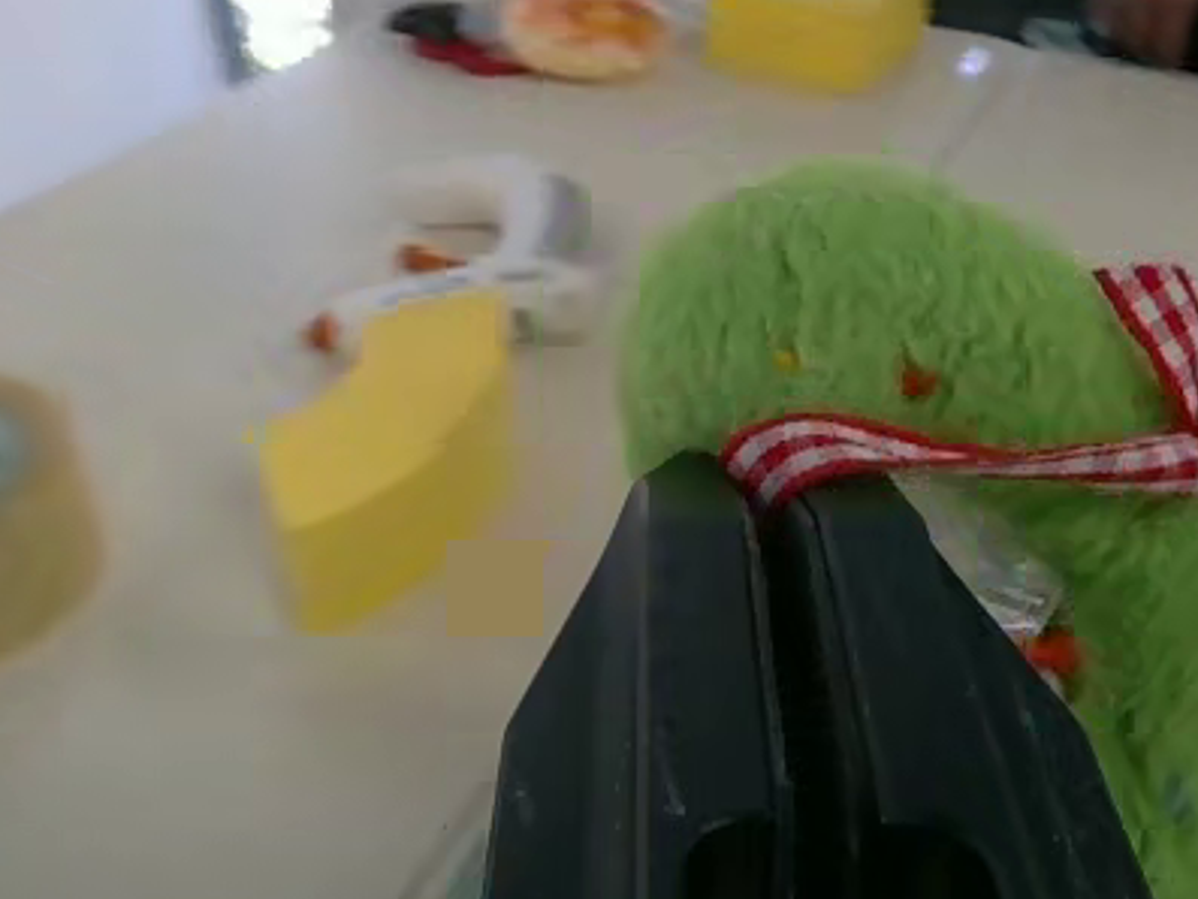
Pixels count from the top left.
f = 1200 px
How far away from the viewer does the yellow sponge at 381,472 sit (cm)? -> 35.8 centimeters
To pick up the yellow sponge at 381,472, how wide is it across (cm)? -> 6.4 centimeters
